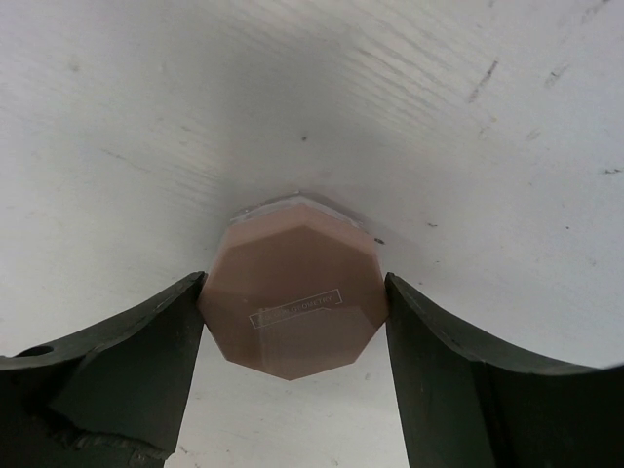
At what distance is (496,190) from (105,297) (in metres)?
0.171

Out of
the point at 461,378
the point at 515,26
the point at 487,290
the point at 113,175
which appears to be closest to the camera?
the point at 461,378

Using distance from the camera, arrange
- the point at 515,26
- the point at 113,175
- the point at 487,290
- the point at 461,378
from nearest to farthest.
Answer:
the point at 461,378 < the point at 515,26 < the point at 113,175 < the point at 487,290

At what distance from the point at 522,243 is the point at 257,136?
0.378ft

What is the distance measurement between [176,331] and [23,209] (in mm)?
93

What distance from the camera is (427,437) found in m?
0.094

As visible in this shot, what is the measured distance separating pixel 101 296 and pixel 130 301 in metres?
0.013

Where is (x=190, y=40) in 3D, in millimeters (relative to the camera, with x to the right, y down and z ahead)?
(-40, -66, 126)

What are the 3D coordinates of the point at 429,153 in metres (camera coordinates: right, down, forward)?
(0.043, -0.032, 0.141)

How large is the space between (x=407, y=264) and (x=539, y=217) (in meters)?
0.056

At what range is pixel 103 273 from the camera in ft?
0.539

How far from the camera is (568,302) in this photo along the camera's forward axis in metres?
0.170

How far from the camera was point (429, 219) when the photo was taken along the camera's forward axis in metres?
0.153

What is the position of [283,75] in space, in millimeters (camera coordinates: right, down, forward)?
(-10, -56, 130)

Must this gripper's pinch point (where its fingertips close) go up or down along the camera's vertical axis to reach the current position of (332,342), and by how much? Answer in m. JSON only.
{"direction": "down", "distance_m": 0.020}

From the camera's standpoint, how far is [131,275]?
0.164m

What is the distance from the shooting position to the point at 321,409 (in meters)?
0.199

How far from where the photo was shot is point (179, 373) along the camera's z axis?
0.116 meters

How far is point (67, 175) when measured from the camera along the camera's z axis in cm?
14.5

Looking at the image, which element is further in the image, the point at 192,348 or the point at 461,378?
the point at 192,348

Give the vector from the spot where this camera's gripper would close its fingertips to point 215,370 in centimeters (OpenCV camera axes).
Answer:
(-4.1, 4.7, 3.8)

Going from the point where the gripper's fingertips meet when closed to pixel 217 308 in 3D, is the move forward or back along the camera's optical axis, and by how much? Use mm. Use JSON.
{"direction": "back", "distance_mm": 21}

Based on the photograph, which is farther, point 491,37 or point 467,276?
point 467,276

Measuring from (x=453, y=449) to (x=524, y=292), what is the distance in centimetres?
11.1

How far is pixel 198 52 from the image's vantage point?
12.7cm

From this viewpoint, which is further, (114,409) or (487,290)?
(487,290)

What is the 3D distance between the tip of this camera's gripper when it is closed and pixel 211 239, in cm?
4.0
